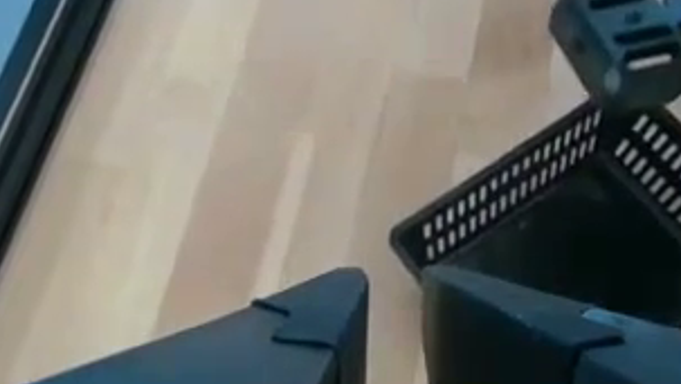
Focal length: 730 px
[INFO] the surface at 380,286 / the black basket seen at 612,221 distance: 5.2 inches.
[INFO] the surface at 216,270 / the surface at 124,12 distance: 8.0 inches.
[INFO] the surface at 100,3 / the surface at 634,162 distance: 14.1 inches.
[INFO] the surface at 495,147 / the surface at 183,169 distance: 7.4 inches.
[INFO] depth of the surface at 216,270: 16.2 inches.
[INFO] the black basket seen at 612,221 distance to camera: 16.0 inches.
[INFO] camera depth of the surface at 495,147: 17.1 inches.
